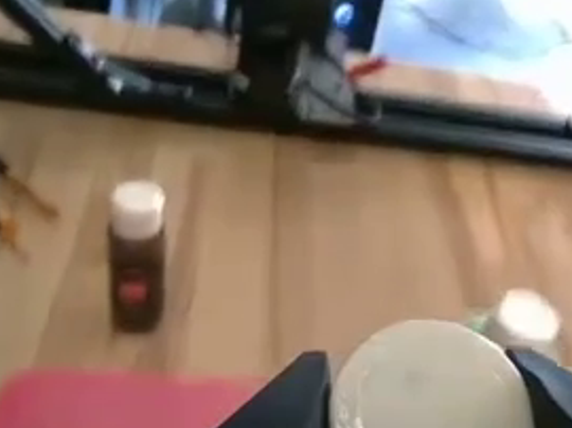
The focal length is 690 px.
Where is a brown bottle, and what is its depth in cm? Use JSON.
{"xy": [138, 195], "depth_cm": 38.2}
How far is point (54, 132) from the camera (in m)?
0.569
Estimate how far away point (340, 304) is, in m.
0.492
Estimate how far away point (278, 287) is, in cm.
49.2
